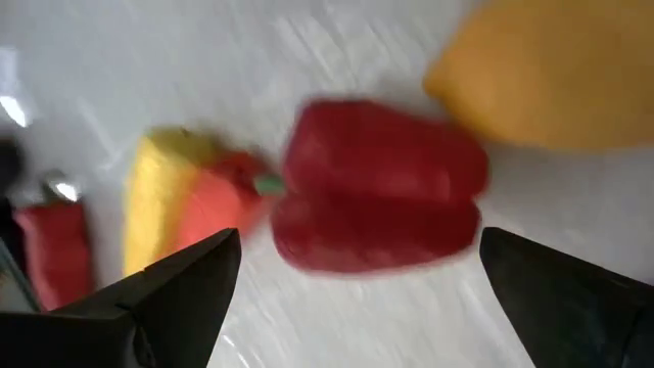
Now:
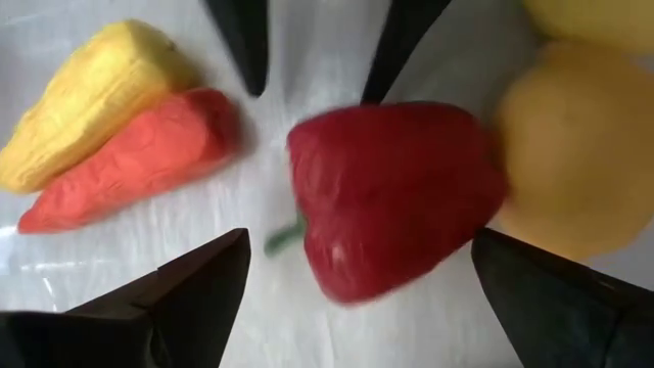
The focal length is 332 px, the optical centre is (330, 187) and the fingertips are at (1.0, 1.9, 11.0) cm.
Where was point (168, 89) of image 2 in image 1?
[198, 170]
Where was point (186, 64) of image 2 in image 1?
[203, 141]
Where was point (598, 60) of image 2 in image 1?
out of view
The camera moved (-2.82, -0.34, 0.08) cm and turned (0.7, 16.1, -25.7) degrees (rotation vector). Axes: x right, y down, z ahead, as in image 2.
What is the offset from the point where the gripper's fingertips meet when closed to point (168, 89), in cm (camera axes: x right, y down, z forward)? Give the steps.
In image 1: (198, 170)
Lens distortion: small
Without the rotation = (198, 170) rotated by (-0.7, -16.1, 25.7) degrees = (101, 84)
Parallax in x = 101 − 168 = -67 px
Pixels from centre = 101 − 330 = -229 px
Depth = (focal length × move right − pixels from centre × move ahead) ÷ parallax = (332 × (-2.82) − (-229) × 0.08) ÷ (-67) = (-936.24 − (-18.32)) ÷ (-67) = -917.92 ÷ (-67) = 13.7 cm
Right of the camera = (x − centre x) × depth ÷ focal length = (168 − 330) × 13.7 ÷ 332 = -6.7 cm
Down from the camera = (y − centre y) × depth ÷ focal length = (89 − 187) × 13.7 ÷ 332 = -4.0 cm
From the fingertips = (right, down, depth) − fingertips = (-6.7, -4.0, 13.7) − (1.0, 1.9, 11.0) = (-7.7, -5.9, 2.7) cm
Would the fingertips close on that exact spot? no
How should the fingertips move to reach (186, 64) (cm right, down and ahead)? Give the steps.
In image 1: (203, 141)
Lens distortion: small
Without the rotation = (203, 141) rotated by (-0.7, -16.1, 25.7) degrees = (123, 58)
Parallax in x = 123 − 186 = -63 px
Pixels from centre = 123 − 330 = -207 px
Depth = (focal length × move right − pixels from centre × move ahead) ÷ parallax = (332 × (-2.82) − (-207) × 0.08) ÷ (-63) = (-936.24 − (-16.56)) ÷ (-63) = -919.68 ÷ (-63) = 14.6 cm
Right of the camera = (x − centre x) × depth ÷ focal length = (186 − 330) × 14.6 ÷ 332 = -6.3 cm
Down from the camera = (y − centre y) × depth ÷ focal length = (64 − 187) × 14.6 ÷ 332 = -5.4 cm
From the fingertips = (right, down, depth) − fingertips = (-6.3, -5.4, 14.6) − (1.0, 1.9, 11.0) = (-7.3, -7.3, 3.6) cm
Would the fingertips close on that exact spot? no
